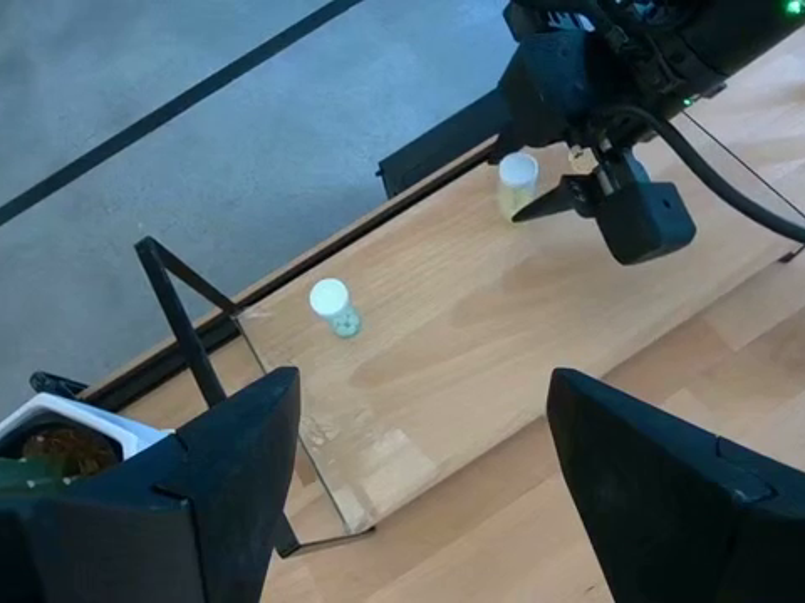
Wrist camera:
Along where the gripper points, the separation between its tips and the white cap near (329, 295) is 0.259 metres.
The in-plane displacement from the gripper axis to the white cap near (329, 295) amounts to 0.042 metres left and 0.066 metres down.
